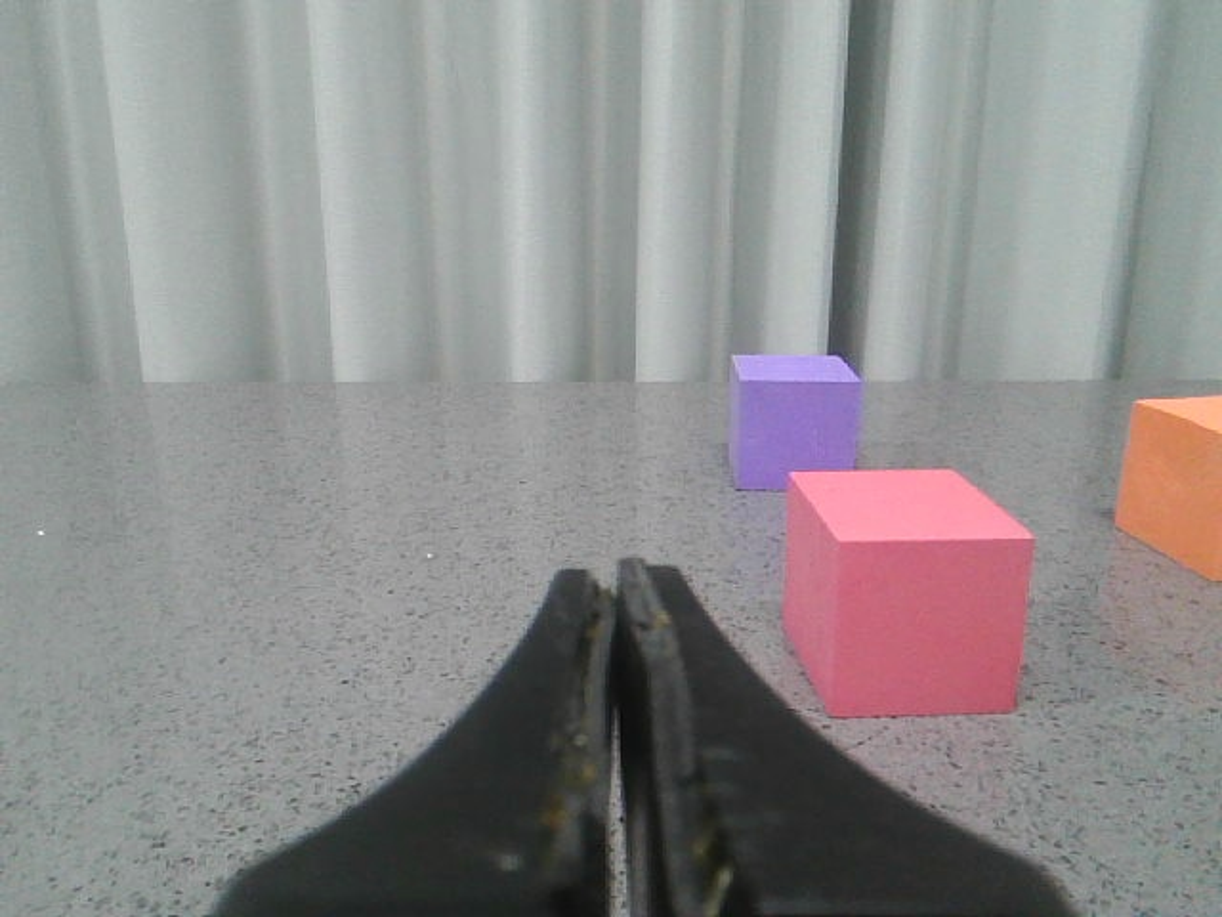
Operator: Nearer to camera: the orange cube at (1169, 505), or the red-pink cube at (905, 564)?
Robot: Depth-wise, of the orange cube at (1169, 505) and the red-pink cube at (905, 564), the nearer is the red-pink cube.
Operator: Compute the depth of the purple cube at (795, 405) in camera coordinates. (Unit: cm) A rough figure will do.
Robot: The z-distance from the camera to the purple cube at (795, 405) is 48 cm.
Operator: width of the red-pink cube at (905, 564)? (Unit: cm) A rough figure will do.
Robot: The red-pink cube at (905, 564) has a width of 8 cm.
